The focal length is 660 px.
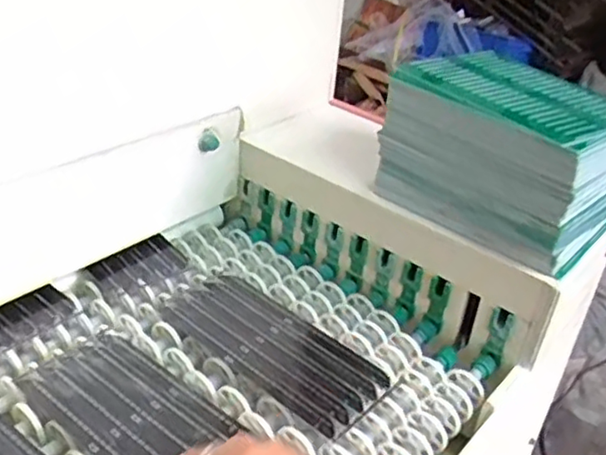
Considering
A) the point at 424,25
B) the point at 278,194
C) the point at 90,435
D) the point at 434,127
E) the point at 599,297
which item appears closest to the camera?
the point at 90,435

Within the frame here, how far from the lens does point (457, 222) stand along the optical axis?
0.65 meters

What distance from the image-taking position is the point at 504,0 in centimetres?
223.7

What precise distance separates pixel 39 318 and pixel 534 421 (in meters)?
0.61

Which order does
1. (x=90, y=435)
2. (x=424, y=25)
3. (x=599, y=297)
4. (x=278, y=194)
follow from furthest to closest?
1. (x=424, y=25)
2. (x=599, y=297)
3. (x=278, y=194)
4. (x=90, y=435)

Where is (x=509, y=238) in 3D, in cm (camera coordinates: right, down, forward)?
(19.4, 1.1, 61.2)

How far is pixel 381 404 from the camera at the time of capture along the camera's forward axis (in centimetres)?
58.6

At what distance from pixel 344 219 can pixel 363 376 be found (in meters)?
0.20

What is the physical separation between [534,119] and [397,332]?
25.1 centimetres

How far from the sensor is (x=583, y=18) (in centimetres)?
198.4

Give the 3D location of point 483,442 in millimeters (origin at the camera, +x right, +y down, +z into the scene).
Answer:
(243, 290, 879)

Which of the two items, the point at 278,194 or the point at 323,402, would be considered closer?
the point at 323,402

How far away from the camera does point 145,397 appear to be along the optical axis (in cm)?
56.2

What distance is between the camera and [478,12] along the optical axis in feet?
7.98

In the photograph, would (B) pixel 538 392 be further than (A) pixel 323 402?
Yes

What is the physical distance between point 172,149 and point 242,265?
152 mm

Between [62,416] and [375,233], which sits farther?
[375,233]

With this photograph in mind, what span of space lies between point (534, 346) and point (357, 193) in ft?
0.79

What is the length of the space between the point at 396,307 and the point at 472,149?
215 millimetres

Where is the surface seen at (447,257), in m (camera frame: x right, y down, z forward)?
(0.148, 0.030, 0.667)

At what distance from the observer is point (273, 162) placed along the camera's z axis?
0.79 metres

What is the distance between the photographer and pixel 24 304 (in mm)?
648

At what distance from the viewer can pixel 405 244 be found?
0.70 m
